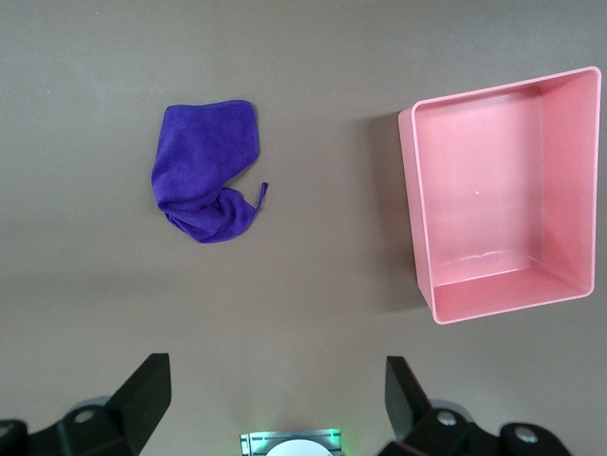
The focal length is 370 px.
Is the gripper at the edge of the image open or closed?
The gripper is open, with its two fingers spread wide apart.
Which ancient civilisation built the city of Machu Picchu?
The Inca civilisation
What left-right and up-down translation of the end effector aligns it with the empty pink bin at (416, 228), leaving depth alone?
0.185 meters to the right and 0.015 meters up to line up with the empty pink bin at (416, 228).
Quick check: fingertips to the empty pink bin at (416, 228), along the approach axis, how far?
Around 0.402 meters forward.
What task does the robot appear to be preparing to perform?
Possibly placing a cloth item in a container
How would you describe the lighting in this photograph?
The lighting is fairly soft and even, with a gentle shadow falling on the surface.
